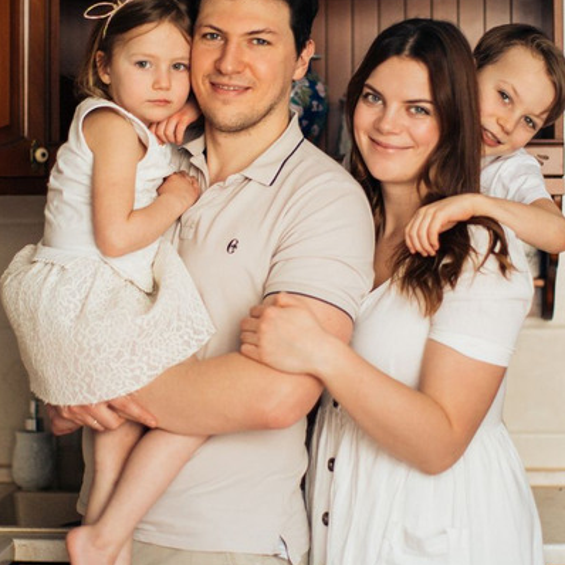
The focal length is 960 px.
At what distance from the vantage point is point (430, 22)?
155 cm

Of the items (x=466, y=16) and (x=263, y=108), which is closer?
(x=263, y=108)

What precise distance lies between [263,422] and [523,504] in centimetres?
49

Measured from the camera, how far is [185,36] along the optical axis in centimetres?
157

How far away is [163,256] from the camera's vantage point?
1.49 metres

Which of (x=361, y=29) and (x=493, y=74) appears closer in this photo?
(x=493, y=74)

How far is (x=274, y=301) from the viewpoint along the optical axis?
4.47 ft

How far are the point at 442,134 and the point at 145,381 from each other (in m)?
0.61

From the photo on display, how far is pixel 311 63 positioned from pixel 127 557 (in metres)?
1.16

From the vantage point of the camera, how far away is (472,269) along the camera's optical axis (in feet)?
4.73

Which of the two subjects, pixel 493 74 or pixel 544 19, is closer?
pixel 493 74

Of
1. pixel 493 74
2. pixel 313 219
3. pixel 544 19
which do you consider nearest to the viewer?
pixel 313 219

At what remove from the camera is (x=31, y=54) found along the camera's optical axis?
6.11 ft

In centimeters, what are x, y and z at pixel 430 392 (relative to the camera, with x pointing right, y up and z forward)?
(21, -16, 141)

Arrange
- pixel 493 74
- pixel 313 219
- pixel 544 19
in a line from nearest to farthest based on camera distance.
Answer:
pixel 313 219 < pixel 493 74 < pixel 544 19

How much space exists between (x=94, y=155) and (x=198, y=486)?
53 cm

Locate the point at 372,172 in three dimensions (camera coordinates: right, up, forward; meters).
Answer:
(0.15, 0.18, 1.57)

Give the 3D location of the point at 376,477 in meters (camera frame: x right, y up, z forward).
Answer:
(0.14, -0.30, 1.50)

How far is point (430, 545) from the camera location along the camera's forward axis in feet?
4.77

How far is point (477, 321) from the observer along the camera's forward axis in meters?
1.42

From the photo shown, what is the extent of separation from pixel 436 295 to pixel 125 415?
50cm

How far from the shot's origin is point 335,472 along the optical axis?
154 cm

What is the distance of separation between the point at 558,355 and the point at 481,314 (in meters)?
0.87
